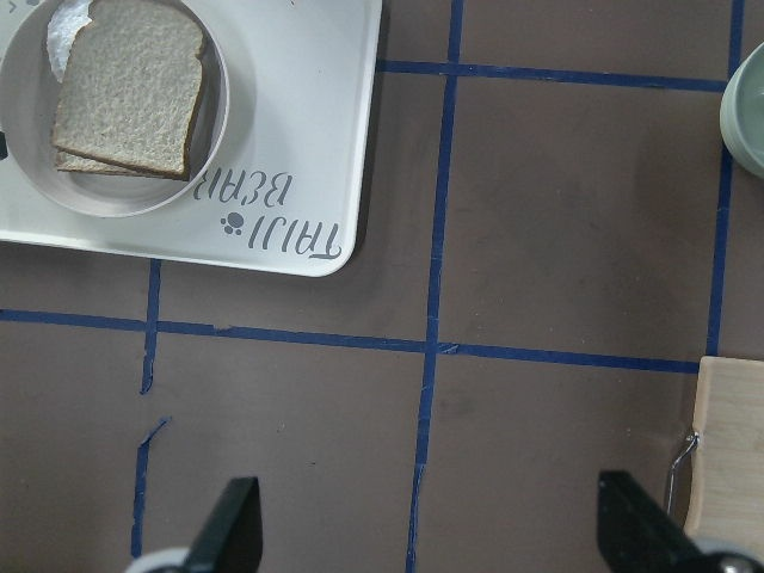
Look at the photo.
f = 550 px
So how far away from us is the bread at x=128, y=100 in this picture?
446 mm.
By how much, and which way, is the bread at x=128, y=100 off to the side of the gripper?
Left: 220 mm.
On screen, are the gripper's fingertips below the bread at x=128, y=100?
Yes.
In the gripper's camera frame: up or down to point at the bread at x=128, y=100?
Up.
